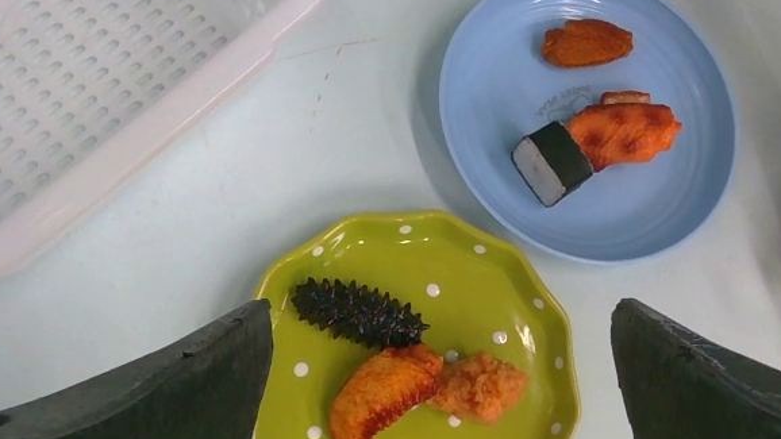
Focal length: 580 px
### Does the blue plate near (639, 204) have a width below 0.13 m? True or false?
false

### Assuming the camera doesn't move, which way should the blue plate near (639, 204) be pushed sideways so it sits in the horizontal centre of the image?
left

